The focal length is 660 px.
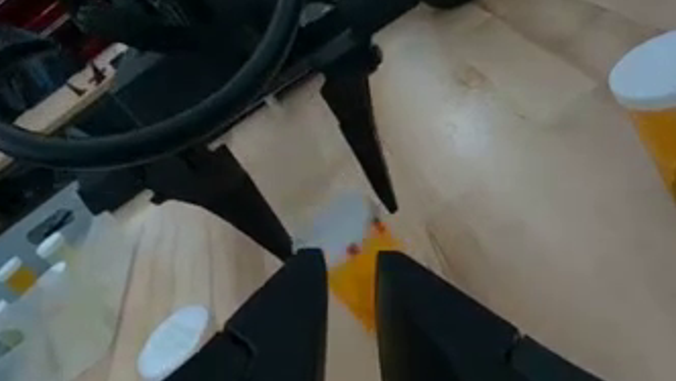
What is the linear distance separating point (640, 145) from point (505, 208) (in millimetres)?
74

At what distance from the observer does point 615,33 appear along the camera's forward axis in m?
0.440

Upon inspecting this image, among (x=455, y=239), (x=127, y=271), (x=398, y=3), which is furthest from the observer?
(x=127, y=271)

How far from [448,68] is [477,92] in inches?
2.72

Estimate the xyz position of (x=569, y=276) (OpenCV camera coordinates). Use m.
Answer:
(0.104, 0.039, 0.305)

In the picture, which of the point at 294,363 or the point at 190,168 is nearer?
the point at 294,363

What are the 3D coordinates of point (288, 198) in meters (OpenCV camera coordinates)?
(-0.041, 0.006, 0.533)

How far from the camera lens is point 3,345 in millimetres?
508

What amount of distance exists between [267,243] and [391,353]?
23.3 centimetres

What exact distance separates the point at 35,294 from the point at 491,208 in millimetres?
354

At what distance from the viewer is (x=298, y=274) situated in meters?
0.095

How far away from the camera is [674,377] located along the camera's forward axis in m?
0.242

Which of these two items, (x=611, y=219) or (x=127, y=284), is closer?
(x=611, y=219)

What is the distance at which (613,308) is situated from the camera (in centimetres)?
27.8

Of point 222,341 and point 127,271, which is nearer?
point 222,341

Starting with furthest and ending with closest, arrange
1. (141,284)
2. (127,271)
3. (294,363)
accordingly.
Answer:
(127,271), (141,284), (294,363)

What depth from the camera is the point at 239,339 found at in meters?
0.073

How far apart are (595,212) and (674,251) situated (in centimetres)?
4.8

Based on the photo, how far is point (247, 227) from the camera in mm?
318

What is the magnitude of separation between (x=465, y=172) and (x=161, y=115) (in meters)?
0.224

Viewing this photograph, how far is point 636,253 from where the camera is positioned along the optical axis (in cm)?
29.3

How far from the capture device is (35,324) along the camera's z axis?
50.9cm

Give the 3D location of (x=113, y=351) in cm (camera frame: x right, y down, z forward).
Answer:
(-17.8, 12.6, 51.1)
